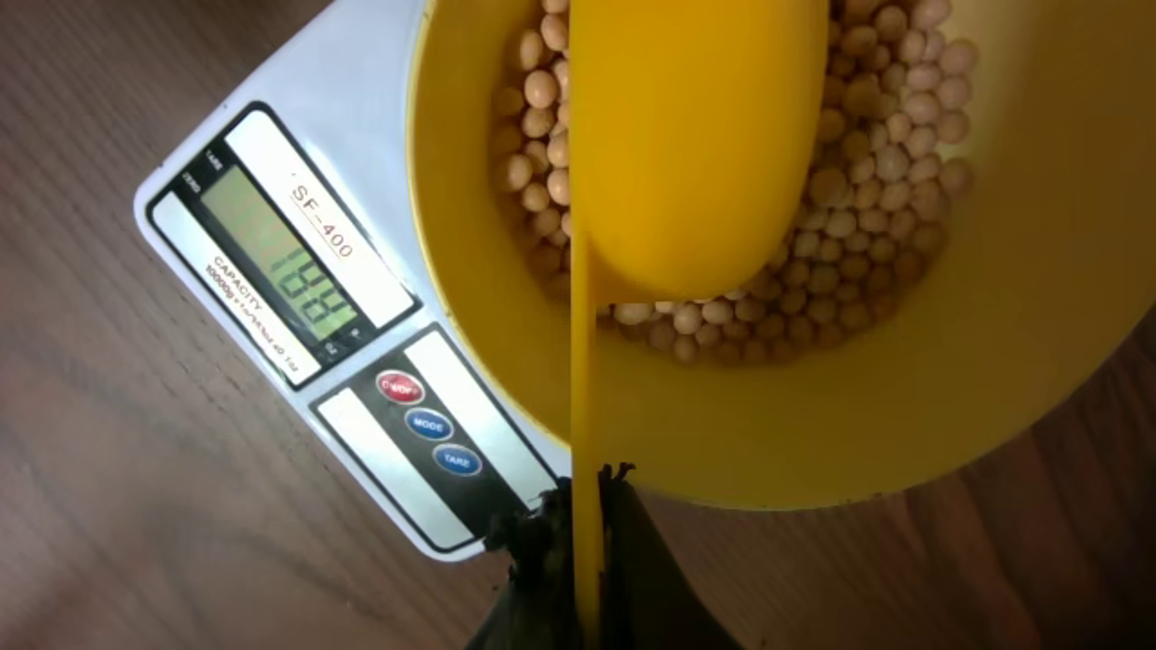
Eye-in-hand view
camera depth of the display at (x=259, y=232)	16.4 cm
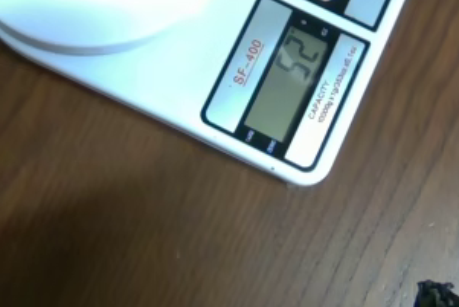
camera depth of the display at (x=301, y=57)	22.4 cm
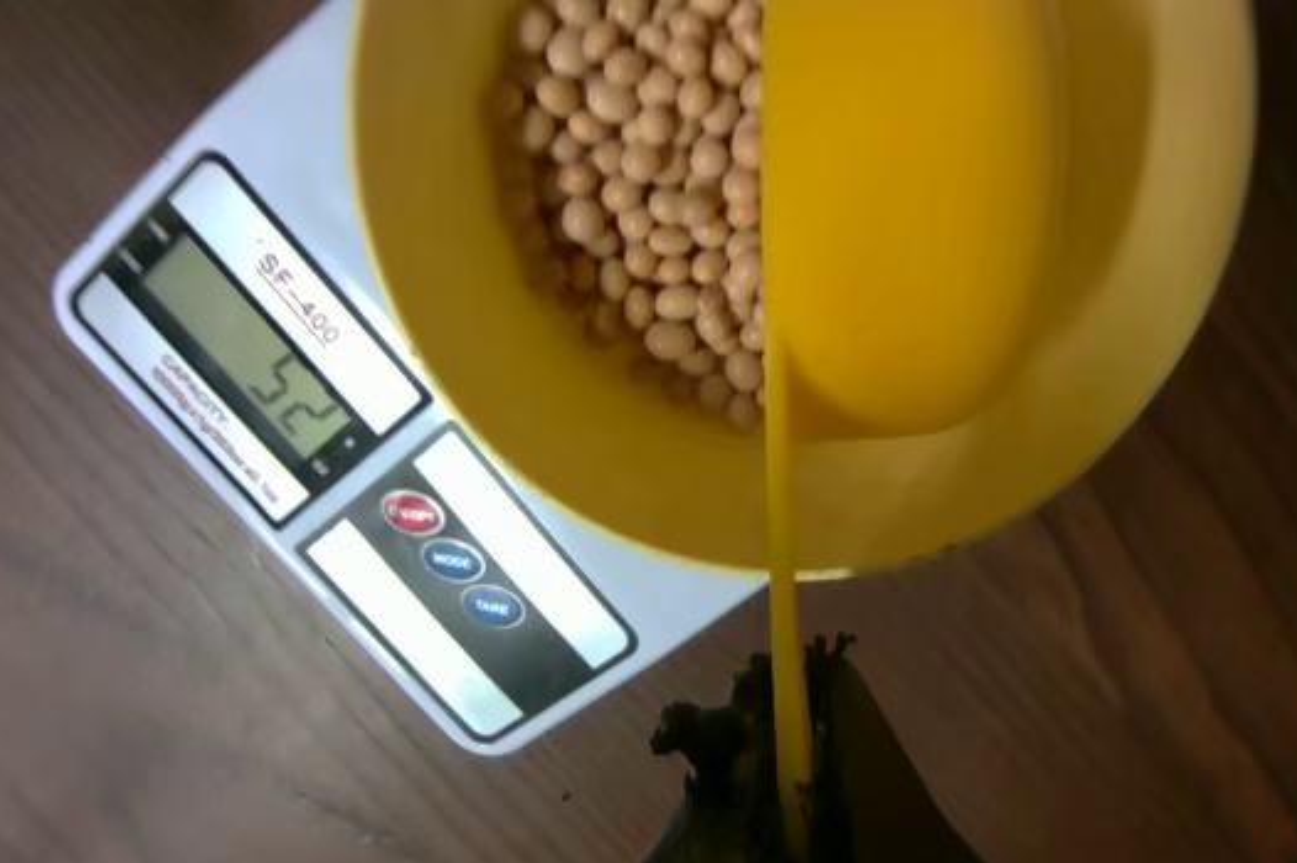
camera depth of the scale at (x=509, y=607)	18.9 cm
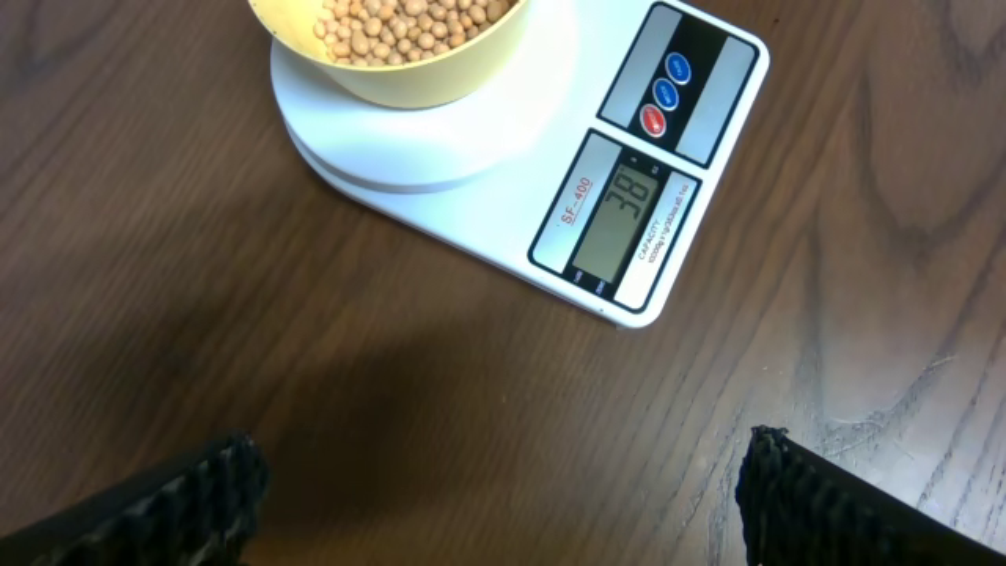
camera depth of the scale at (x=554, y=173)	22.5 cm
